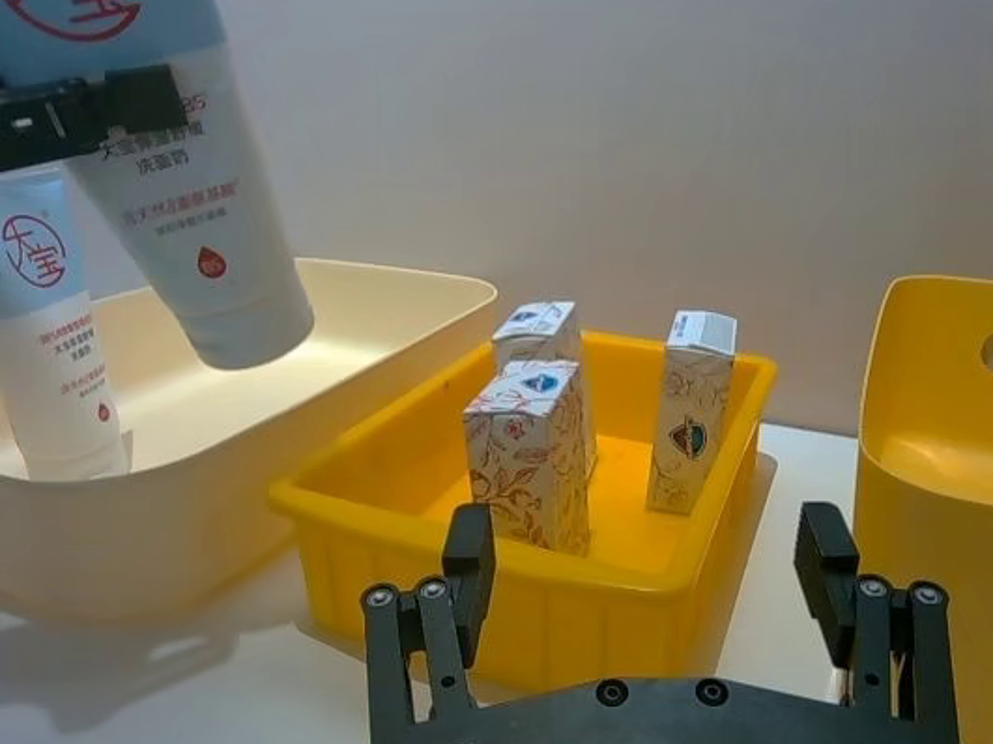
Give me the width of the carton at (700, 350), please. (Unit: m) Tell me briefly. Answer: It measures about 0.034 metres.
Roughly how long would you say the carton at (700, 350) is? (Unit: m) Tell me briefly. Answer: I'd say 0.111 metres.
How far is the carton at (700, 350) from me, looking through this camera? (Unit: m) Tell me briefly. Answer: I'd say 0.371 metres.
